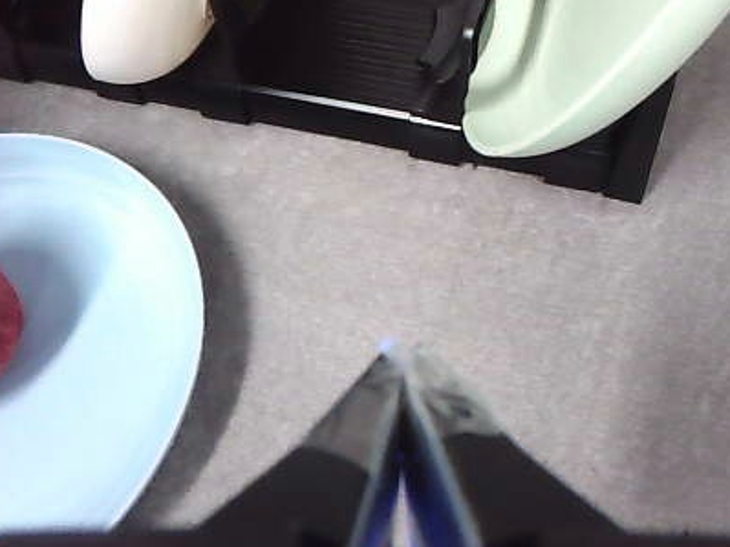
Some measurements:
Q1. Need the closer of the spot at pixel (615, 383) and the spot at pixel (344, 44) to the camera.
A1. spot at pixel (615, 383)

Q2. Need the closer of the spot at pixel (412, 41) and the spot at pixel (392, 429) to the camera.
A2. spot at pixel (392, 429)

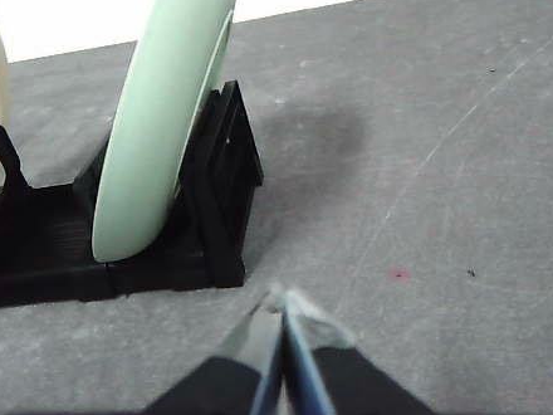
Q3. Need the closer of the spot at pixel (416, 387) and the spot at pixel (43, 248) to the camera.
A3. spot at pixel (416, 387)

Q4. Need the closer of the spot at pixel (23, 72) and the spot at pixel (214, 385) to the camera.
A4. spot at pixel (214, 385)

